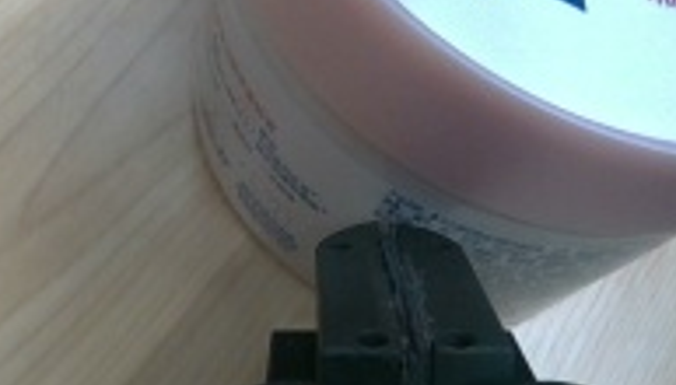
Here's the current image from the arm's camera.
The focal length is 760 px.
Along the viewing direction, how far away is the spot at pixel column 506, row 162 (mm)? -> 90 mm or so.
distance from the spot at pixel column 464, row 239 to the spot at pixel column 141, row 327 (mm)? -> Roughly 63 mm.
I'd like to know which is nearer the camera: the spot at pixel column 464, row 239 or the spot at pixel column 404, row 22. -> The spot at pixel column 404, row 22, it seems.
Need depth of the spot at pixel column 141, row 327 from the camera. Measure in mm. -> I'd estimate 128 mm.
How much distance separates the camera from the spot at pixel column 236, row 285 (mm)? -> The spot at pixel column 236, row 285 sits about 135 mm away.
